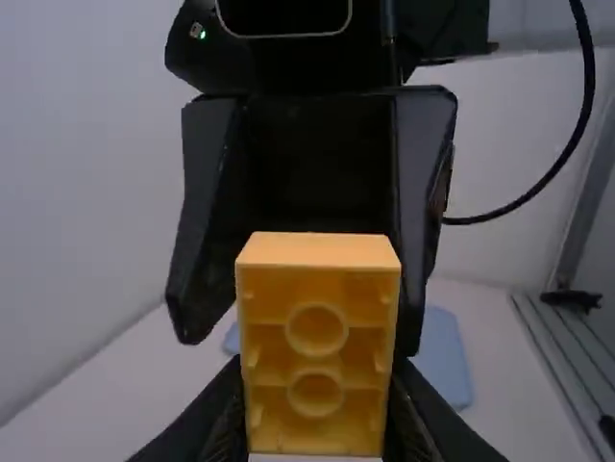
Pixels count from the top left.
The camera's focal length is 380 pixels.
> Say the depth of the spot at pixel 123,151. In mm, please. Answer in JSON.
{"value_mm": 571}
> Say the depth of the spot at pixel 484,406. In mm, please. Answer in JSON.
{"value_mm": 529}
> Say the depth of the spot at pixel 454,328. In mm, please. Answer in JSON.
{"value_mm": 717}
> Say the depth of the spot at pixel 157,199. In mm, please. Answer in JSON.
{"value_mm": 670}
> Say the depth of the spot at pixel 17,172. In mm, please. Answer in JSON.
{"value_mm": 419}
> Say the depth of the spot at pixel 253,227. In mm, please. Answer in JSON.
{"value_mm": 135}
